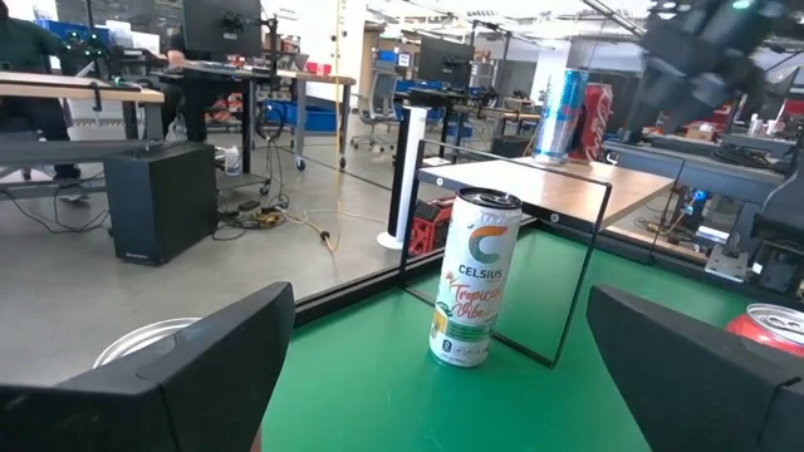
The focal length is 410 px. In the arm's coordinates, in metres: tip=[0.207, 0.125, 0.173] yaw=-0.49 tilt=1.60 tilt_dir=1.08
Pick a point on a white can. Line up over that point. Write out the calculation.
White can: pixel (486, 211)
Where the gripper would land: below the picture
Offset right in the picture ≈ 0.055 m
Offset up in the picture ≈ 0.204 m
Picture right, in the arm's axes = (cos(yaw), sin(yaw)) = (cos(-0.49), sin(-0.49)) = (0.882, -0.471)
Picture up, in the arm's axes = (-sin(yaw), cos(yaw)) = (0.471, 0.882)
Move = offset right * picture right + offset up * picture up = 0.055 * (0.882, -0.471) + 0.204 * (0.471, 0.882) = (0.145, 0.154) m
New position = tip + move = (0.207, 0.125) + (0.145, 0.154) = (0.352, 0.279) m
Length of the move = sqrt(0.145^2 + 0.154^2) = 0.212 m
Lined up already (within 0.02 m)? 0.212 >= 0.02, so no
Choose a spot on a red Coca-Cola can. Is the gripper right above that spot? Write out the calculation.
Red Coca-Cola can: pixel (769, 324)
Where the gripper would land: below the picture
Offset right in the picture ≈ 0.248 m
Offset up in the picture ≈ 0.143 m
Picture right, in the arm's axes = (cos(yaw), sin(yaw)) = (cos(-0.49), sin(-0.49)) = (0.882, -0.471)
Picture up, in the arm's axes = (-sin(yaw), cos(yaw)) = (0.471, 0.882)
Move = offset right * picture right + offset up * picture up = 0.248 * (0.882, -0.471) + 0.143 * (0.471, 0.882) = (0.286, 0.009) m
New position = tip + move = (0.207, 0.125) + (0.286, 0.009) = (0.493, 0.134) m
Length of the move = sqrt(0.286^2 + 0.009^2) = 0.286 m
Lined up (within 0.02 m)? 0.286 >= 0.02, so no
